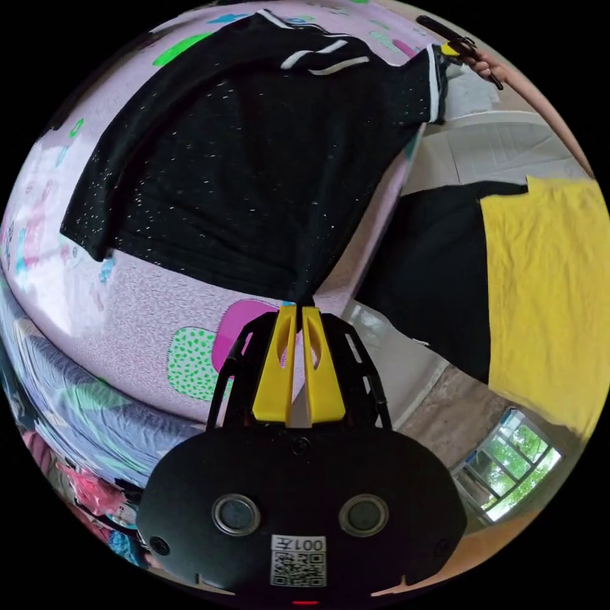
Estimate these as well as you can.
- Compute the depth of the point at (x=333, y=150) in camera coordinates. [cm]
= 19
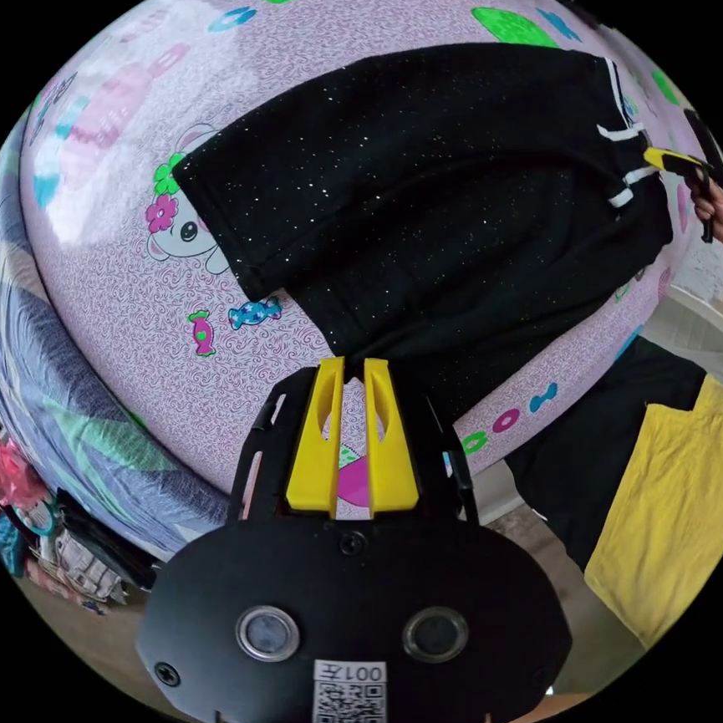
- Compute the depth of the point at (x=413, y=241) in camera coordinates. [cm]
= 16
